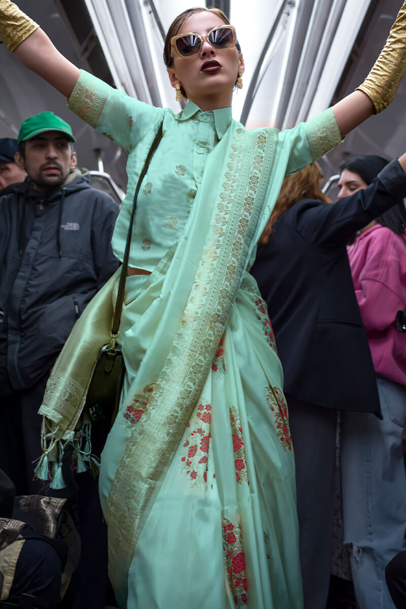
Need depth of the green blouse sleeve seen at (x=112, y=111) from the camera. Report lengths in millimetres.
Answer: I'd estimate 2134 millimetres.
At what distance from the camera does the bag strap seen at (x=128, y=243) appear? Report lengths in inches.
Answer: The camera is 84.2 inches from the bag strap seen at (x=128, y=243).
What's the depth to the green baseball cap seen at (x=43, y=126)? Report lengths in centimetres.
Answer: 323.3 centimetres from the camera.
